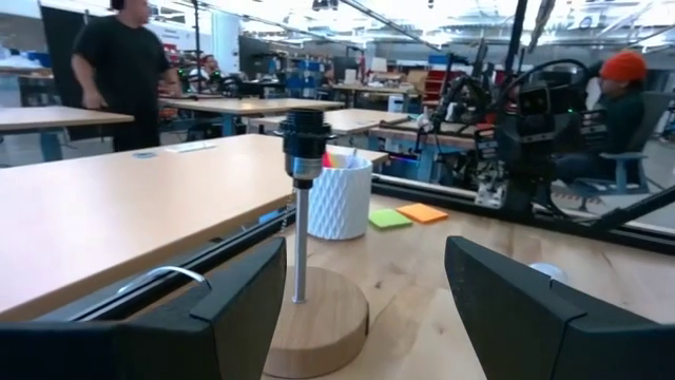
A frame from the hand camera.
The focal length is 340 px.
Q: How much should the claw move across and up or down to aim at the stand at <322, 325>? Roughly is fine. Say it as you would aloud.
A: left: three centimetres / down: seventeen centimetres
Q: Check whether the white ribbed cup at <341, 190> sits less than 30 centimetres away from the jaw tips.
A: no
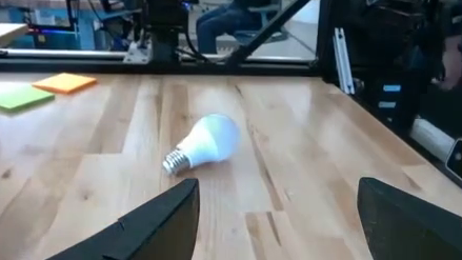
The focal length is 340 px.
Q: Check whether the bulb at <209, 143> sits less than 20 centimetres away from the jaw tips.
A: no
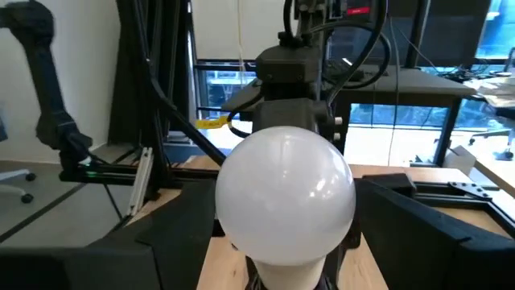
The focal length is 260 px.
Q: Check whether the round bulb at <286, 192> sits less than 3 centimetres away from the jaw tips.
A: yes
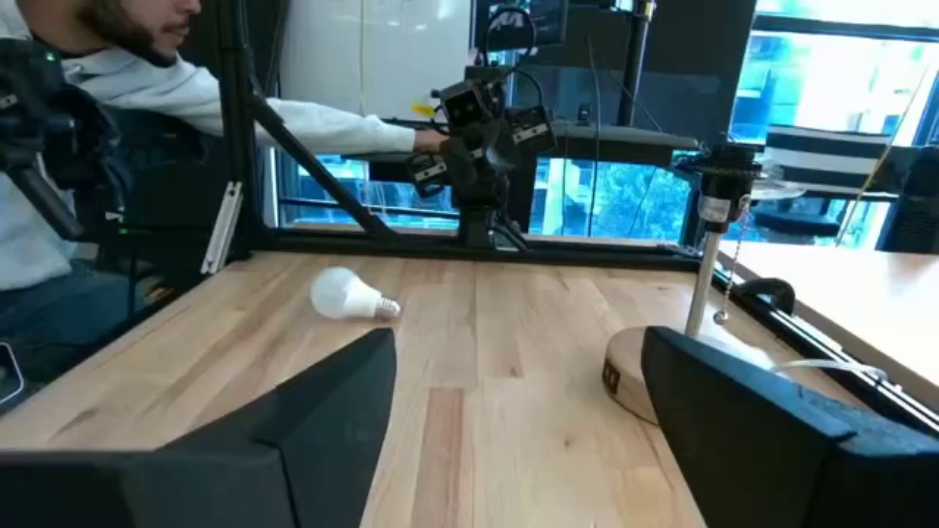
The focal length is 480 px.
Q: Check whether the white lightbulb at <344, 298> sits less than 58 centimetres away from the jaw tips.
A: yes
